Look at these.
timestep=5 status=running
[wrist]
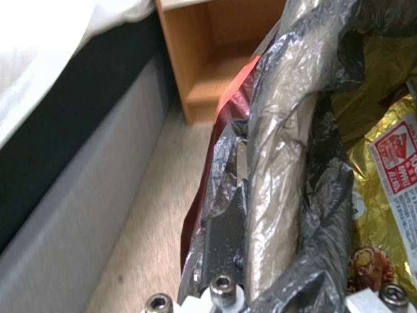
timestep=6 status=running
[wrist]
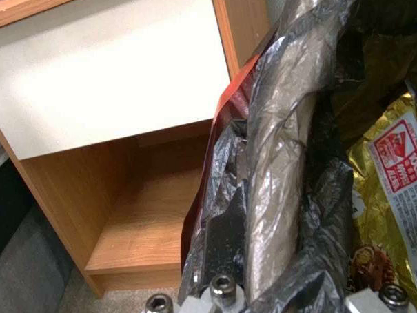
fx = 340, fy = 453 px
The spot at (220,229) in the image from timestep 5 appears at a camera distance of 11.7 centimeters.
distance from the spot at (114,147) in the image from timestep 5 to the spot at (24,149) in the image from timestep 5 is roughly 20.9 centimeters
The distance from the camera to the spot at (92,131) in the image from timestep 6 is 47.2 centimeters.
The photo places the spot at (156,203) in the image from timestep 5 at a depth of 77.4 centimeters.
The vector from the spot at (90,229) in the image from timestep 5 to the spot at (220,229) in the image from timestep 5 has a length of 55.0 centimeters.
